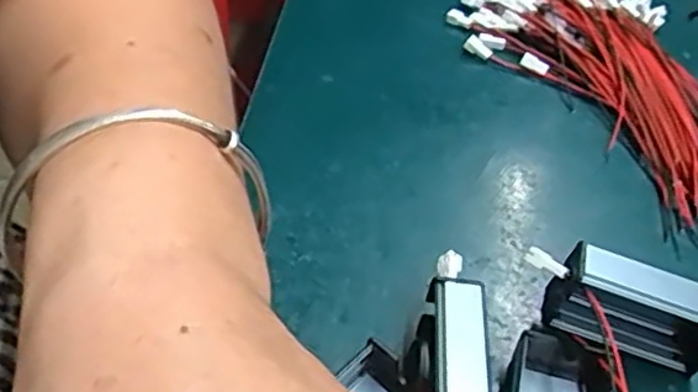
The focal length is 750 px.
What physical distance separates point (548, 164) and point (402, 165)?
6.1cm

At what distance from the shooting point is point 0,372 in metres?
0.25

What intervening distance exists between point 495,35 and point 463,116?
0.06 metres

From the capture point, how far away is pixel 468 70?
0.35 m

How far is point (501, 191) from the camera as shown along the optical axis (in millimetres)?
293

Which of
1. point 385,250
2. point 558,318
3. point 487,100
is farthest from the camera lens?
point 487,100

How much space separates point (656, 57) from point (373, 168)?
15.2cm

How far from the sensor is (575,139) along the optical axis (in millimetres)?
315

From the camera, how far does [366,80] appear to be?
1.097 feet

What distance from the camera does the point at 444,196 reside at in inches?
11.37

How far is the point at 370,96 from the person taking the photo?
32.5cm

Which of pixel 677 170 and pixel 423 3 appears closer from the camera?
pixel 677 170

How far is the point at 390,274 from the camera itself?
0.27 m

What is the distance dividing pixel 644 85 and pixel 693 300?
142mm

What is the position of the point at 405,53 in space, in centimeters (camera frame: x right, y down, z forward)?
(2.7, -6.8, 35.4)

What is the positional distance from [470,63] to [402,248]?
0.12 m

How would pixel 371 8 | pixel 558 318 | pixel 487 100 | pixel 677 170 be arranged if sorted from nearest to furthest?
pixel 558 318
pixel 677 170
pixel 487 100
pixel 371 8

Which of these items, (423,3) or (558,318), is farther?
(423,3)

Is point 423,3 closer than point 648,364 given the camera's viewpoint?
No

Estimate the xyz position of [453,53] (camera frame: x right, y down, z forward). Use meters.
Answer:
(0.050, -0.068, 0.356)

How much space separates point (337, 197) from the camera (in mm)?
281

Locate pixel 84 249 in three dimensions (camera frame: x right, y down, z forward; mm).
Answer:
(-49, 10, 147)

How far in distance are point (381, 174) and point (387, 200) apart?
0.051 feet
